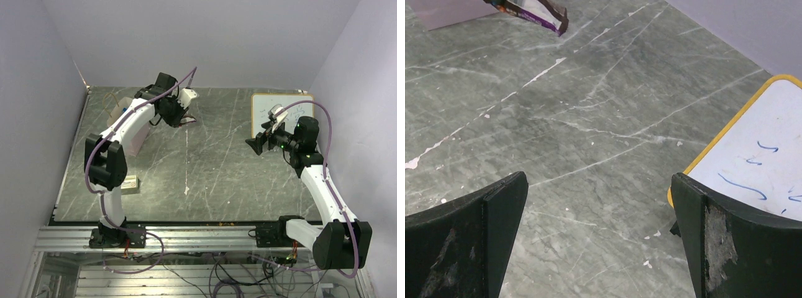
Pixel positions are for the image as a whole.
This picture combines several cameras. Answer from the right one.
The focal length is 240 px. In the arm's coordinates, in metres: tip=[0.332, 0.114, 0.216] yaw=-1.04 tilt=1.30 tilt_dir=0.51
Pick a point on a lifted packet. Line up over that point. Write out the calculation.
Lifted packet: pixel (532, 11)
Spot straight below the gripper: (597, 220)
Error right in the image ≈ -0.091 m
Error up in the image ≈ 0.242 m
Image right, in the arm's axes = (cos(yaw), sin(yaw)) = (cos(-1.04), sin(-1.04)) = (0.506, -0.862)
Image up, in the arm's axes = (-sin(yaw), cos(yaw)) = (0.862, 0.506)
Move = error right × image right + error up × image up = -0.091 × (0.506, -0.862) + 0.242 × (0.862, 0.506) = (0.163, 0.201) m
New position = tip + move = (0.332, 0.114) + (0.163, 0.201) = (0.495, 0.315) m
Distance to move = √(0.163² + 0.201²) = 0.259 m
Lined up before the move (within 0.02 m)? 0.259 ≥ 0.02, so no
